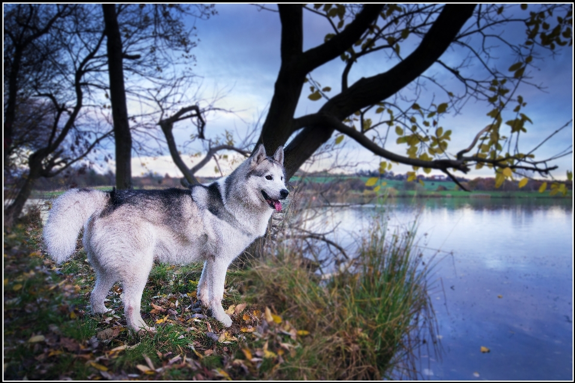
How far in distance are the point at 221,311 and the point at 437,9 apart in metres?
8.06

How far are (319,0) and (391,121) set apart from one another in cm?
300

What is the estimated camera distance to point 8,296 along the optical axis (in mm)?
3078

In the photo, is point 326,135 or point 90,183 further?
point 326,135

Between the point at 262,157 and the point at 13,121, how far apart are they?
309 centimetres

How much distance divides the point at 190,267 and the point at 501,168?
20.4 feet

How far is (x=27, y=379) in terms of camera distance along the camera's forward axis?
2.87 m

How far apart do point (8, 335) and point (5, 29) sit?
375cm

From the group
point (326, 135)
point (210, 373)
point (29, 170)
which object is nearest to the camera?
point (210, 373)

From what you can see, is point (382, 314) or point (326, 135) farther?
point (326, 135)

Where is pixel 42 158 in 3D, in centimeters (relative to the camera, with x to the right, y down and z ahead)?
(-252, -34, 386)

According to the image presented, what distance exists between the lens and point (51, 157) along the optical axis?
4.02m

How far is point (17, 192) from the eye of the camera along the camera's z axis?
3.31 metres

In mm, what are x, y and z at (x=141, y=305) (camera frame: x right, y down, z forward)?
(-1232, 966, 3164)

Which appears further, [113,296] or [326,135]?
[326,135]

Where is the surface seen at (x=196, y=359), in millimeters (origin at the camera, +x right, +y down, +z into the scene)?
(-708, 1308, 2922)

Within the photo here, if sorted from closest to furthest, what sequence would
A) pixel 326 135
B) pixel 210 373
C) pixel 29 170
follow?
pixel 210 373 → pixel 29 170 → pixel 326 135

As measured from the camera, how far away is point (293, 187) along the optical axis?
319cm

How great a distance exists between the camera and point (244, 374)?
2.88 meters

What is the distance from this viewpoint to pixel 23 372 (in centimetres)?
289

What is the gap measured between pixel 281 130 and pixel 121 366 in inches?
157

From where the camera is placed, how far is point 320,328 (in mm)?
2951

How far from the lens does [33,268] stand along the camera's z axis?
3.10 metres
